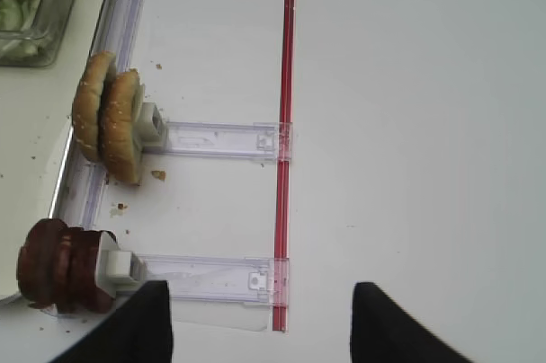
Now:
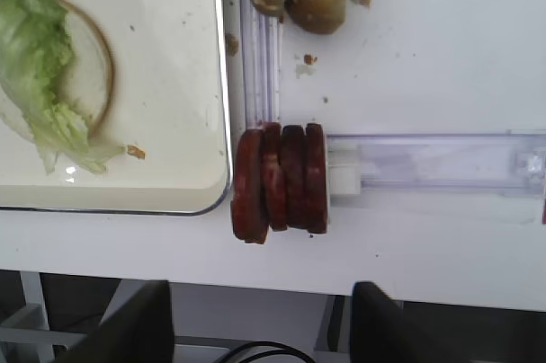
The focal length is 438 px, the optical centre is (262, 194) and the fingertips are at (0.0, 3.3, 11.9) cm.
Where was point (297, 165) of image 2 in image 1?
[83, 245]
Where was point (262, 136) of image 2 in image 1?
[65, 228]
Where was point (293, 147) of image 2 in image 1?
[85, 234]
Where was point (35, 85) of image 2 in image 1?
out of view
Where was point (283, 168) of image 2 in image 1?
[73, 245]
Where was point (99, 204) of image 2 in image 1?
out of view
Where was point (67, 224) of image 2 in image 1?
out of view
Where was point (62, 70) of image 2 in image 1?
out of view
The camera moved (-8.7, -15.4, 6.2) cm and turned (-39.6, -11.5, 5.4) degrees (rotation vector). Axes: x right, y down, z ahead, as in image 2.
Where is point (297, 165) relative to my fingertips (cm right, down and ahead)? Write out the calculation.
In image 1: (83, 245)
Lens distortion: small
Without the rotation = (83, 245) rotated by (39.6, 11.5, -5.4) degrees = (152, -67)
Parallax in y = -67 − 165 = -232 px
Pixels from centre = -67 − 194 = -261 px
Depth = (focal length × move down − pixels from centre × move ahead) / parallax = (438 × (-15.4) − (-261) × 6.2) / (-232) = (-6745.2 − (-1618.2)) / (-232) = -5127 / (-232) = 22.1 cm
Right of the camera = (x − centre x) × depth / focal length = (297 − 262) × 22.1 / 438 = 1.8 cm
Down from the camera = (y − centre y) × depth / focal length = (165 − 194) × 22.1 / 438 = -1.5 cm
From the fingertips = (right, down, depth) − fingertips = (1.8, -1.5, 22.1) − (0.0, 3.3, 11.9) = (1.8, -4.8, 10.2) cm
Is that point where the fingertips would close? no
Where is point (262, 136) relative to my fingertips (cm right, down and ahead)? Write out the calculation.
In image 1: (65, 228)
Lens distortion: small
Without the rotation = (65, 228) rotated by (39.6, 11.5, -5.4) degrees = (128, -86)
Parallax in y = -86 − 136 = -222 px
Pixels from centre = -86 − 194 = -280 px
Depth = (focal length × move down − pixels from centre × move ahead) / parallax = (438 × (-15.4) − (-280) × 6.2) / (-222) = (-6745.2 − (-1736)) / (-222) = -5009.2 / (-222) = 22.6 cm
Right of the camera = (x − centre x) × depth / focal length = (262 − 262) × 22.6 / 438 = 0.0 cm
Down from the camera = (y − centre y) × depth / focal length = (136 − 194) × 22.6 / 438 = -3.0 cm
From the fingertips = (right, down, depth) − fingertips = (0.0, -3.0, 22.6) − (0.0, 3.3, 11.9) = (0.0, -6.3, 10.7) cm
Is that point where the fingertips would close? no
